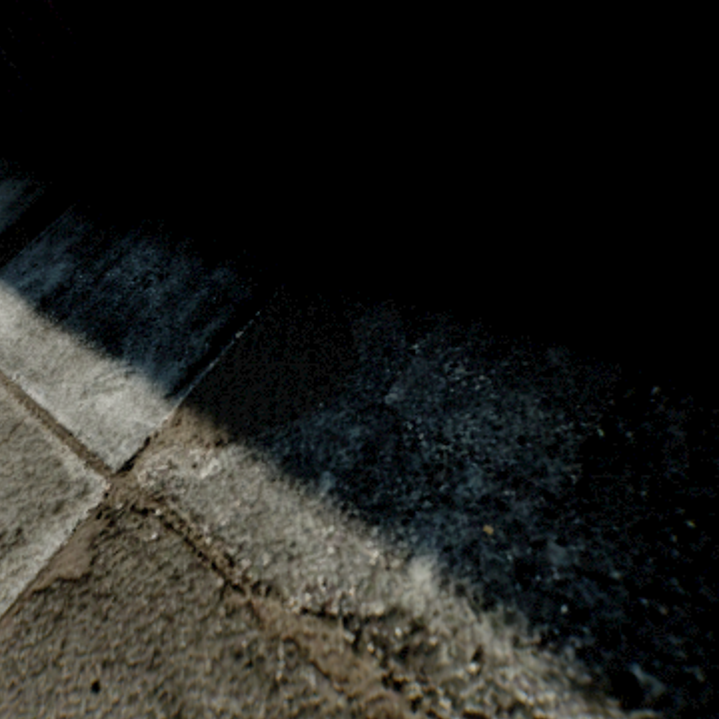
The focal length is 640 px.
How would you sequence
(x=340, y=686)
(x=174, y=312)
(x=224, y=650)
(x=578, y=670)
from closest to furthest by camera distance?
(x=578, y=670) → (x=340, y=686) → (x=224, y=650) → (x=174, y=312)

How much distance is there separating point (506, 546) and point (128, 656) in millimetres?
1089

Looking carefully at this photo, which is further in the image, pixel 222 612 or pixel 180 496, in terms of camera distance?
pixel 180 496

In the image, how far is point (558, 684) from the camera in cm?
156

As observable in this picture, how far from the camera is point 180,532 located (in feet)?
6.71

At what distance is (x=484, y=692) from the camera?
5.20 feet

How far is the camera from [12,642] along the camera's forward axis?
1982 mm

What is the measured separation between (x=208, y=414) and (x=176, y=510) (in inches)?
14.1

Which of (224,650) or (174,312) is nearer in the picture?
(224,650)

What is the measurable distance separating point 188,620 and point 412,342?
110 centimetres

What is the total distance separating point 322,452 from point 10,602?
113 centimetres

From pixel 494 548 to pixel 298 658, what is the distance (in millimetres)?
572

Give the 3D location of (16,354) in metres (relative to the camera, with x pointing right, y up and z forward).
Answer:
(-1.63, 0.02, 2.87)

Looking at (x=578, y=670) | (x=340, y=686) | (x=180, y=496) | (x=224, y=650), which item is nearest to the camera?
(x=578, y=670)

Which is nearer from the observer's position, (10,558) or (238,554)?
(238,554)

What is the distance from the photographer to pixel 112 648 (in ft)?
6.17

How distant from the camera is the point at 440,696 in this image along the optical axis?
1.60 metres

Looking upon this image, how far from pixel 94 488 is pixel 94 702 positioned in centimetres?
69

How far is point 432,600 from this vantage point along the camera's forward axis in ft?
5.67

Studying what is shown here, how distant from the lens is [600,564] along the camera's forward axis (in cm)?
167

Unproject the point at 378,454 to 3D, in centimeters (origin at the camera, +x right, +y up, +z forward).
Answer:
(4, -28, 201)

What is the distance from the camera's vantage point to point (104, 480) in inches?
88.9

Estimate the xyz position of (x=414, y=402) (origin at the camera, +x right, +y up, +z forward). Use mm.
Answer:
(159, -124, 2086)
